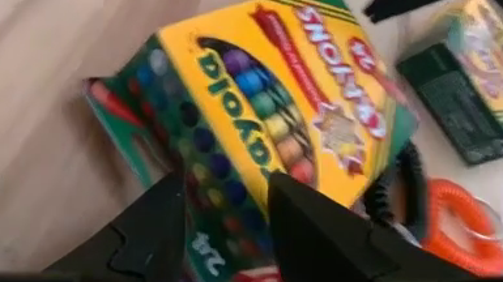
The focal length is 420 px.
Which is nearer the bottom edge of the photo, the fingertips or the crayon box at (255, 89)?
The fingertips
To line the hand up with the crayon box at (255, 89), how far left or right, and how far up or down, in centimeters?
right 0.8, up 2.3
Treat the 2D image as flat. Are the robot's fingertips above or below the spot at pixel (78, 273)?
Above
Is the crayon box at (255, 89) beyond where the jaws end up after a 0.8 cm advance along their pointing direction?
Yes
